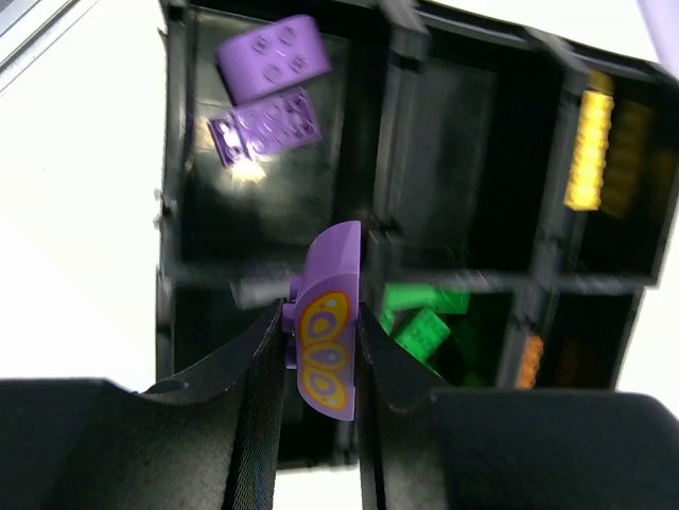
Q1. depth of pixel (79, 115)
A rough figure will do.
A1. 25 centimeters

Q2. I wonder if the purple curved lego @ (327, 351) is further away from the camera than pixel (542, 226). Write 1 for yes and 0 for no.
A2. 0

Q3. How far away does pixel (663, 208) sit from the point where this was shot? A rough figure will do.
A3. 32 centimeters

